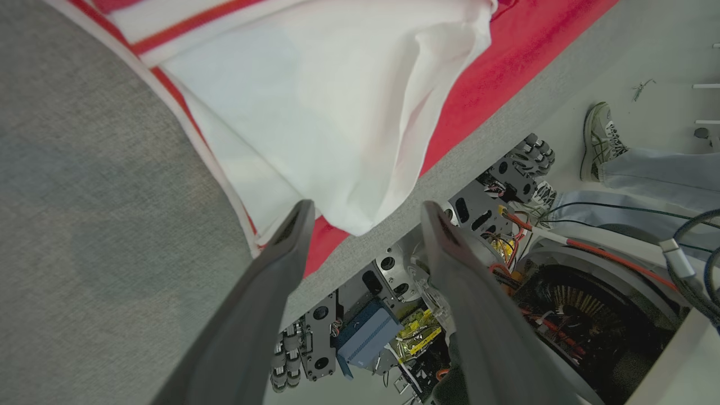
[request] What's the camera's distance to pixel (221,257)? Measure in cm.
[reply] 15.0 centimetres.
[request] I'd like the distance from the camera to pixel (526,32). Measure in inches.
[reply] 7.3 inches.
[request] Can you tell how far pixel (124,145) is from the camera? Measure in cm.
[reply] 11.2 centimetres.
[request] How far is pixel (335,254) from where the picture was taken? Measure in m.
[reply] 0.187 metres.
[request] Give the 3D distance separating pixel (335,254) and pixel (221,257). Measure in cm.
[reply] 7.0 centimetres.
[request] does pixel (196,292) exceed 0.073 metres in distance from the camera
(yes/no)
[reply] Yes.
